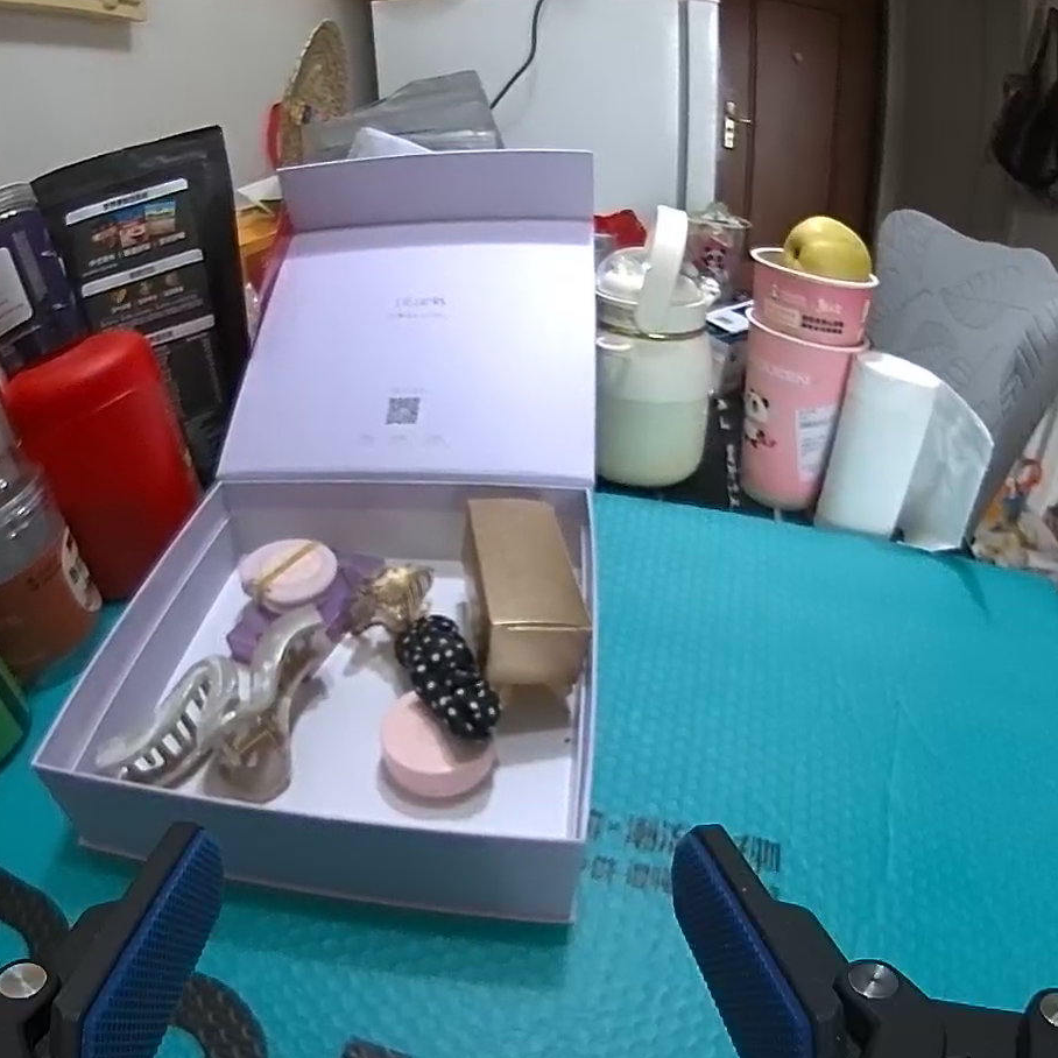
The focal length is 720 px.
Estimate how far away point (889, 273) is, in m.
0.688
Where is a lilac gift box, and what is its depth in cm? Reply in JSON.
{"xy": [420, 374], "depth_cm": 41.3}
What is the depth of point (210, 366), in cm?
46.1
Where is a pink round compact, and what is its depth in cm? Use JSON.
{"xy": [427, 757], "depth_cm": 29.5}
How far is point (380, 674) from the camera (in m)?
0.363
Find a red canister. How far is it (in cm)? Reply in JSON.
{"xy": [90, 410], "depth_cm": 34.9}
